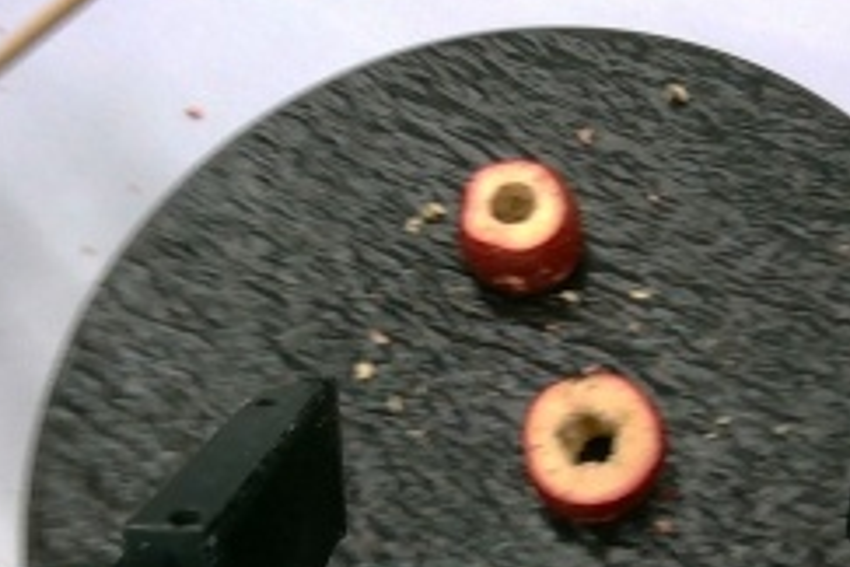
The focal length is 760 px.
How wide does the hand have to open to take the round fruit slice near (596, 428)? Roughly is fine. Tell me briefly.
Probably around 27 millimeters.
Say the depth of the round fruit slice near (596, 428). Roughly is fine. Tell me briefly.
Around 151 millimeters.
